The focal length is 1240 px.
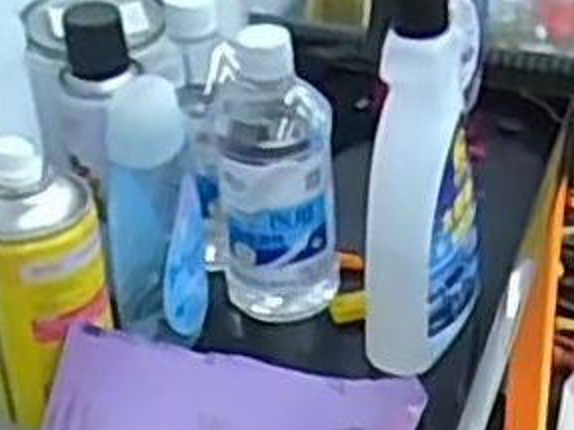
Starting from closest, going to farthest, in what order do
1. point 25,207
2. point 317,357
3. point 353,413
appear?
point 25,207 → point 353,413 → point 317,357

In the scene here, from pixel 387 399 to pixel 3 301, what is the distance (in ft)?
0.744

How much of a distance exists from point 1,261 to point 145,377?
10.1cm

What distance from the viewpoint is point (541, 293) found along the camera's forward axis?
117.3 centimetres

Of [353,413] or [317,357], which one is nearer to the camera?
[353,413]

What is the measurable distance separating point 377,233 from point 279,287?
0.089 metres

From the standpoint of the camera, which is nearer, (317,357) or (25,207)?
(25,207)

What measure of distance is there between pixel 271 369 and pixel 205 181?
13.6 cm

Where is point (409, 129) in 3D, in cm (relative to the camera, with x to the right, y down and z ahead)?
(6.2, -4.3, 63.0)

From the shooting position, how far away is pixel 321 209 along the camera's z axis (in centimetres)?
72.6

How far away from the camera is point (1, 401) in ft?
2.014

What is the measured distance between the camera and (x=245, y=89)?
0.704 m

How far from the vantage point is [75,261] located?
574 millimetres

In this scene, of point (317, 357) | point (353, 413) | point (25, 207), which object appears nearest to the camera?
point (25, 207)

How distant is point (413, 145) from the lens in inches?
25.03

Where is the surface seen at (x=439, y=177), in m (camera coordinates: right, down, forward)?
(0.080, -0.020, 0.657)

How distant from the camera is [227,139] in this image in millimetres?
694

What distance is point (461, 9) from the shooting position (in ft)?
2.751

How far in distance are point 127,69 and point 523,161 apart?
0.343m

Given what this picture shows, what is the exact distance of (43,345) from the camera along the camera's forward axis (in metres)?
0.596

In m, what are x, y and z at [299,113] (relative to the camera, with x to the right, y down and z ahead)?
(0.007, -0.057, 0.711)

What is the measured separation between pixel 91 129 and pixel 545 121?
14.09 inches
